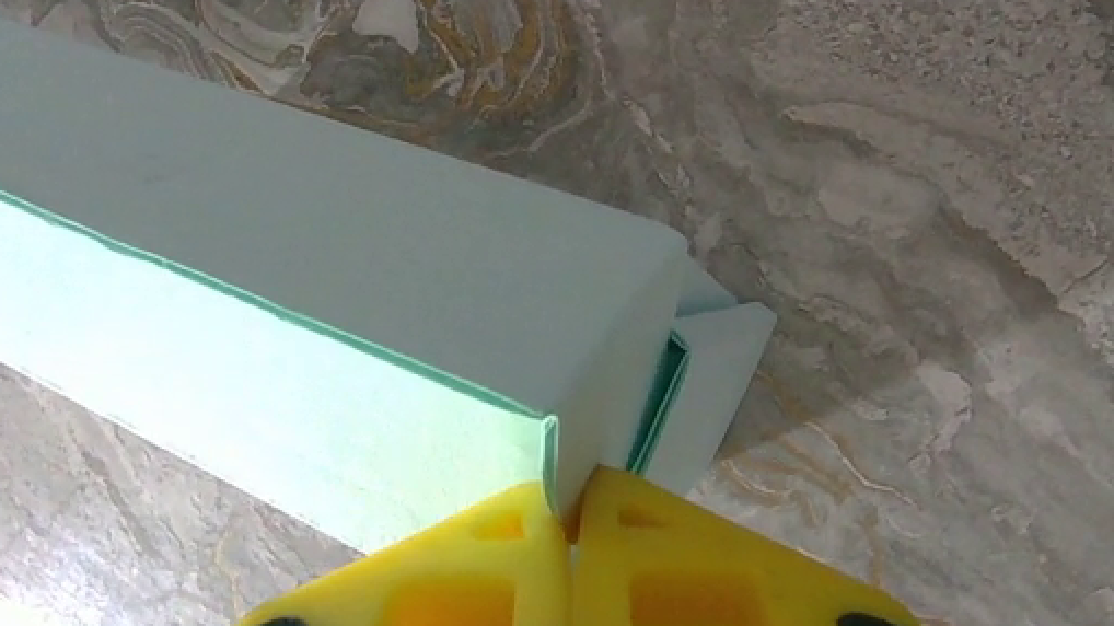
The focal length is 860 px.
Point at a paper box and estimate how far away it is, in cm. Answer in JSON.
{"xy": [375, 329], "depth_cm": 8.8}
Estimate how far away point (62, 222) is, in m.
0.104
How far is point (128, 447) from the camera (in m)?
0.260
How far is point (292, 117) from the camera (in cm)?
11.9
